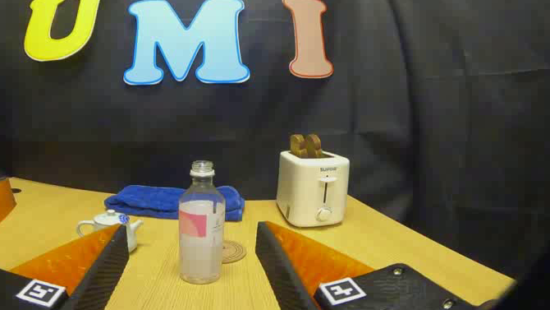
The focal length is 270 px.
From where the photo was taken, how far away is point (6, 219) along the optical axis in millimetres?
317

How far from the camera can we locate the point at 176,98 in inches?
26.19

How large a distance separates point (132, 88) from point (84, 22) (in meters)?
0.308

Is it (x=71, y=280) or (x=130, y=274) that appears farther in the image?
(x=130, y=274)

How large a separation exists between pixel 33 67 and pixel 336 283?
0.972m

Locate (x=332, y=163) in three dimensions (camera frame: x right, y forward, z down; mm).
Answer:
(119, 524, 21)

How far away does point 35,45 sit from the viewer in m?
0.490

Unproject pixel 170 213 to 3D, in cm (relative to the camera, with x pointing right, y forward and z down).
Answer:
(-22.8, 55.0, 15.8)

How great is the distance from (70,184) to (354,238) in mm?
815

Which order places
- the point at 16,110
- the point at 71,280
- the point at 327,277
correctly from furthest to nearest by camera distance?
1. the point at 16,110
2. the point at 327,277
3. the point at 71,280

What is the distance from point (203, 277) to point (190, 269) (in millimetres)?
22

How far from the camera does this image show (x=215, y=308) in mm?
264

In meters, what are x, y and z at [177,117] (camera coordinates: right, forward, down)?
(-0.266, 0.673, -0.117)

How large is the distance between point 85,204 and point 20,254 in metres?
0.318

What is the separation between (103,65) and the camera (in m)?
0.593

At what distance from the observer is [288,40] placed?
0.741 meters

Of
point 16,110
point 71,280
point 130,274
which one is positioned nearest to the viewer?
point 71,280

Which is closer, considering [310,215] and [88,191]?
[310,215]

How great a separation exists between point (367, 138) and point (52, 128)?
3.282 feet

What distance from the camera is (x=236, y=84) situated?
0.705 meters

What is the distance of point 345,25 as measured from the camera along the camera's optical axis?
2.573ft

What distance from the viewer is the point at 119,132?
25.14 inches
